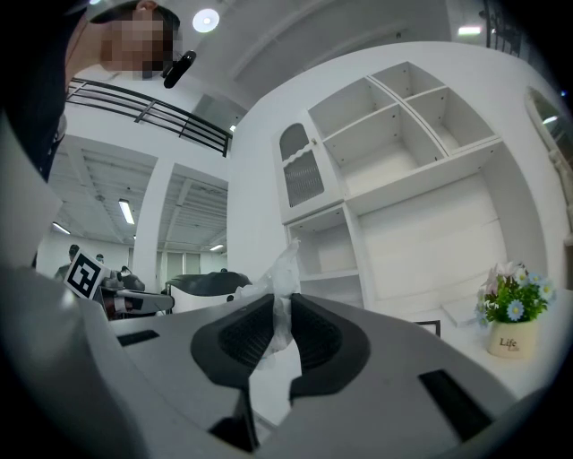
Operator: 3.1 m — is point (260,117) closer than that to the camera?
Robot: Yes.
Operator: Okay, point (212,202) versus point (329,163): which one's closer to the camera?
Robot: point (329,163)
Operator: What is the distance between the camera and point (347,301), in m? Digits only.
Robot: 0.610
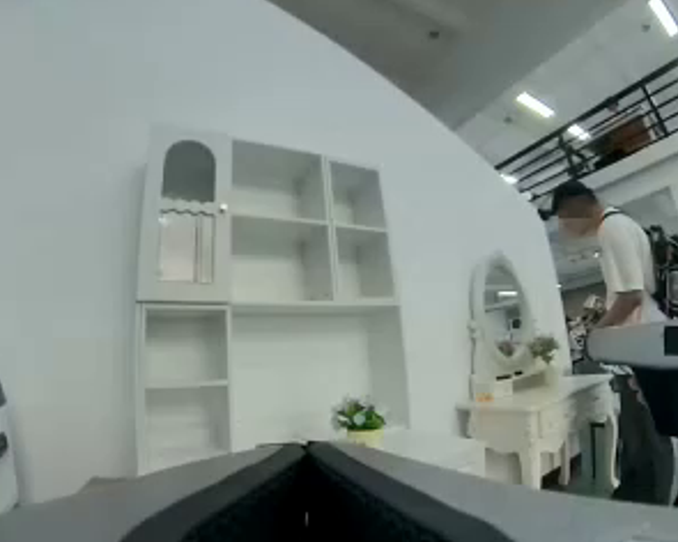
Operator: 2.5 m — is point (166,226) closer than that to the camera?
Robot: Yes.
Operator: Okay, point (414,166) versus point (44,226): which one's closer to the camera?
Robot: point (44,226)
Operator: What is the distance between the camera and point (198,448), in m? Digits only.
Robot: 1.077
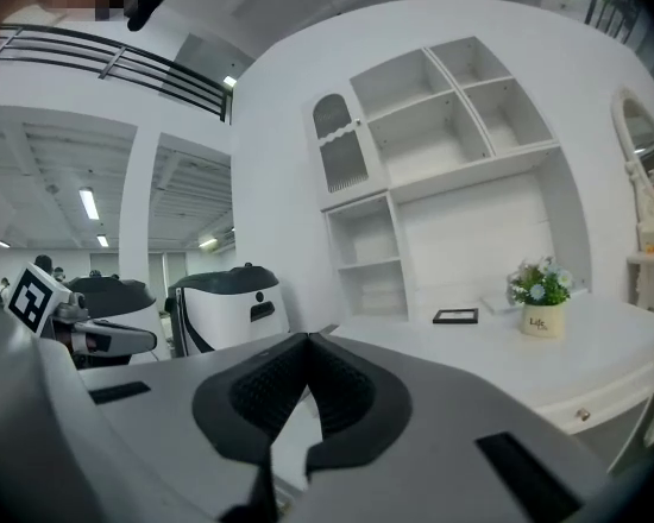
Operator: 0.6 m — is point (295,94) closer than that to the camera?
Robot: No.
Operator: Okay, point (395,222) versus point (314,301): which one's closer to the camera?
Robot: point (395,222)
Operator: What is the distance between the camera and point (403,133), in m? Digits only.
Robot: 0.717
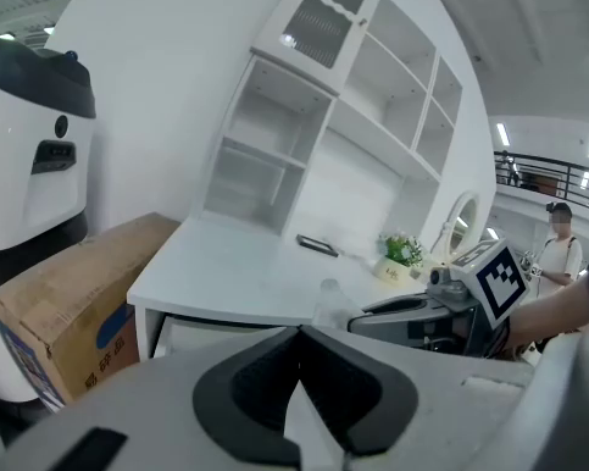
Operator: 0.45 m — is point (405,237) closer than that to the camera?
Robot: No.
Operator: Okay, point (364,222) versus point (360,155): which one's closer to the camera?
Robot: point (360,155)
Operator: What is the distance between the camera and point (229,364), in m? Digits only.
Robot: 0.062
